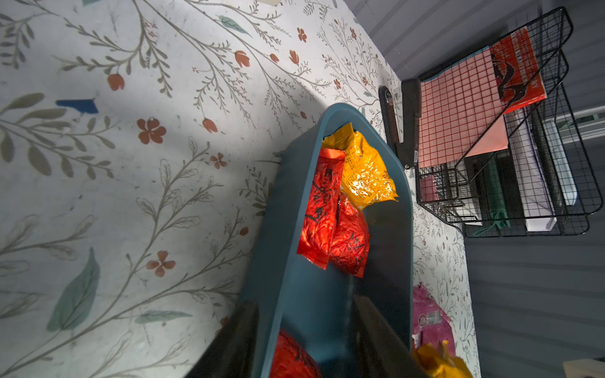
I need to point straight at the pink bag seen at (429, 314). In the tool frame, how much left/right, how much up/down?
right by 16.0 centimetres, then down by 16.3 centimetres
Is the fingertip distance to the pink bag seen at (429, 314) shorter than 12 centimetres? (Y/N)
N
